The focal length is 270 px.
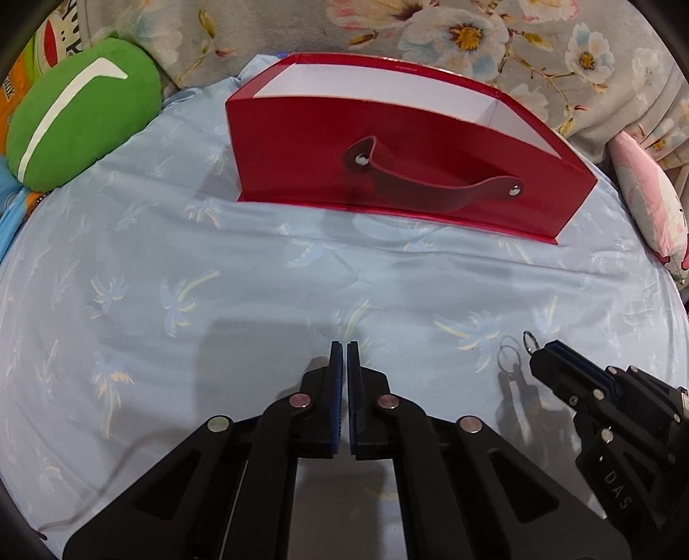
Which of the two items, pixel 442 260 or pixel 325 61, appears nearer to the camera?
pixel 442 260

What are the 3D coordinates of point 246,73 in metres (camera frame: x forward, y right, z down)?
(0.339, -0.173, -0.363)

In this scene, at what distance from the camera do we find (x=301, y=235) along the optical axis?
185 millimetres

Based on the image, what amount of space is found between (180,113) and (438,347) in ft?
1.533

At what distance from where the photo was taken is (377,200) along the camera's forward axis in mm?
200

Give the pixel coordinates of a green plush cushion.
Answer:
[77,116]

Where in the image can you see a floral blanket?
(430, 38)

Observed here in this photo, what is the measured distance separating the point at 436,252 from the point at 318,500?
17.6cm

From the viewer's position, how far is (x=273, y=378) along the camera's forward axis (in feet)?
0.417

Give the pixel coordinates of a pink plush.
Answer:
(646, 202)

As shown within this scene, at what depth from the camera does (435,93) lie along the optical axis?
0.308m

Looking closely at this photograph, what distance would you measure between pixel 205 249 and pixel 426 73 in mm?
367

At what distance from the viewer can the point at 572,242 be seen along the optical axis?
0.747 ft

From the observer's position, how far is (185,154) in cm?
25.1

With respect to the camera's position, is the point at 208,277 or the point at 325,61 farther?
the point at 325,61

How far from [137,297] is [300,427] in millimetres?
154

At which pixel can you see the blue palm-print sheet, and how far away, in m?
(215, 280), 0.157 m

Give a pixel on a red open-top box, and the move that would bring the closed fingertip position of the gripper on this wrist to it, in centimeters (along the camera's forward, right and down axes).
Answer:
[301,142], offset (3.1, -2.9, -12.8)

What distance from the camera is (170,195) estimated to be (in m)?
0.206

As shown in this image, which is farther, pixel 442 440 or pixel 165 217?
pixel 165 217

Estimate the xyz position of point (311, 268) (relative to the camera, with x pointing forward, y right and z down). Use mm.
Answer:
(169, -21, -7)

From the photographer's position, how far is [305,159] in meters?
0.173
